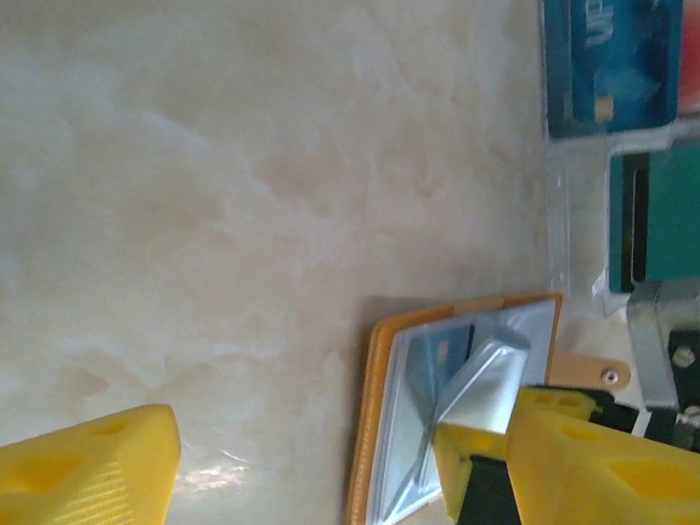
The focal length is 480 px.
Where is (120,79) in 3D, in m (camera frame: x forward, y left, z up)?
(0.123, 0.060, 0.048)

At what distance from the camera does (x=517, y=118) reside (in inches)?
9.57

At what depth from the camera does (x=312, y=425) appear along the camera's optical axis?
0.186 meters

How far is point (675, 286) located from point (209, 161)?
0.165 meters

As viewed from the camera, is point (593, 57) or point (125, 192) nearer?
point (125, 192)

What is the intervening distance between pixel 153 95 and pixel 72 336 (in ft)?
0.224

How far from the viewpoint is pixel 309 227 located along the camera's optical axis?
0.556 feet

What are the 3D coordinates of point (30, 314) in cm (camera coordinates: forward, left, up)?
(11.8, 8.0, -1.3)

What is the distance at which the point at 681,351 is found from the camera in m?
0.153

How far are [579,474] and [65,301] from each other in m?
0.121

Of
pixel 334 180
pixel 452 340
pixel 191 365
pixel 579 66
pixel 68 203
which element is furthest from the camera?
pixel 579 66

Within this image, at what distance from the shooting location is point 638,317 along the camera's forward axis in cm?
16.2

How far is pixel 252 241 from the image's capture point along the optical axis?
15.6 cm

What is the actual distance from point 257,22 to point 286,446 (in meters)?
0.147

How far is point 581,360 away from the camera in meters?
0.301

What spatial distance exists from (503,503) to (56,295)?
0.169 meters

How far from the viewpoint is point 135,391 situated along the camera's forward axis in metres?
0.138

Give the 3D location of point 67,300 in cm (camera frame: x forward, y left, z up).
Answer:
(12.3, 7.4, -1.0)

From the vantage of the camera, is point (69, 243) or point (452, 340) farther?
point (452, 340)

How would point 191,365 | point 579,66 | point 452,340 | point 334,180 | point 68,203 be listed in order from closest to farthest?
1. point 68,203
2. point 191,365
3. point 334,180
4. point 452,340
5. point 579,66

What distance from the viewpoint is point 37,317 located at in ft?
0.389

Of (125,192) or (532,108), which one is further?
(532,108)

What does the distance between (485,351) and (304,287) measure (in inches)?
4.20
